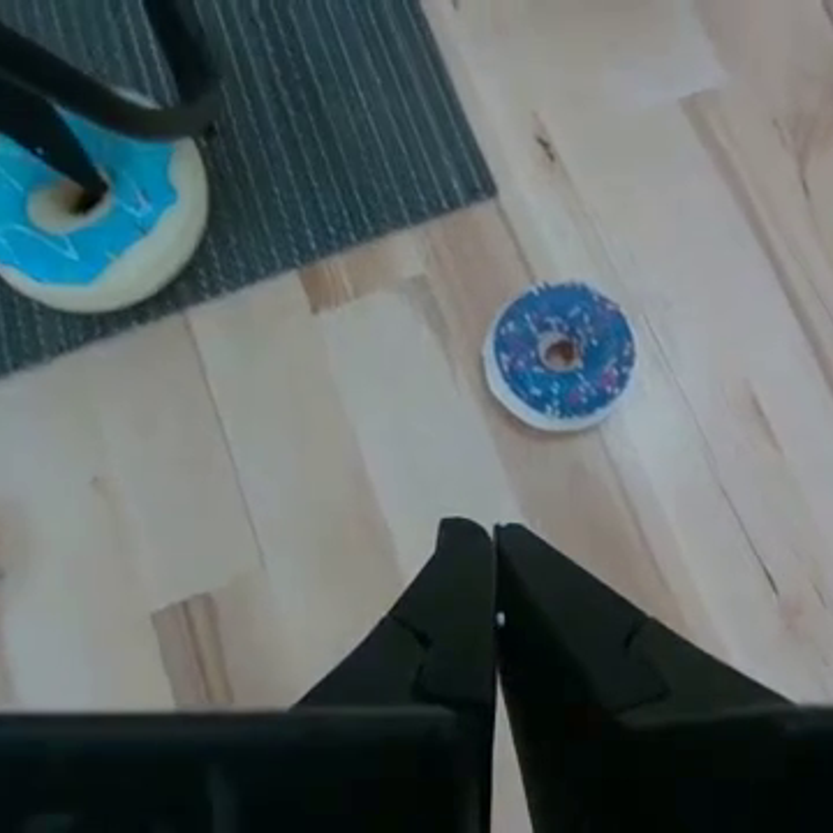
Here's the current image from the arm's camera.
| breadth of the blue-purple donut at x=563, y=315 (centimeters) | 4.6 |
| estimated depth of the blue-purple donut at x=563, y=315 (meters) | 0.246 |
